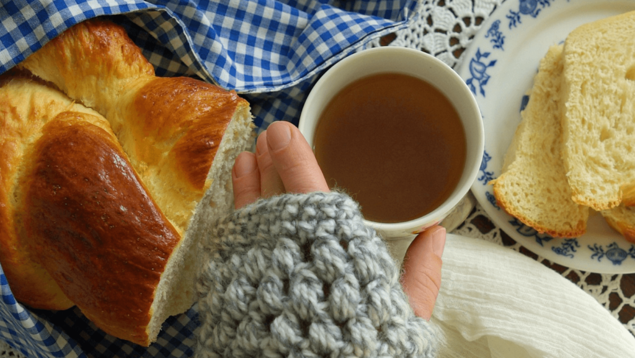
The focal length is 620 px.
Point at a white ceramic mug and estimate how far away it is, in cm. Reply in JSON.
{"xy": [428, 75], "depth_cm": 31.0}
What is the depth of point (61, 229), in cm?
26.5
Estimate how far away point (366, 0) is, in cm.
36.1
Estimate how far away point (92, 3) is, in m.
0.285
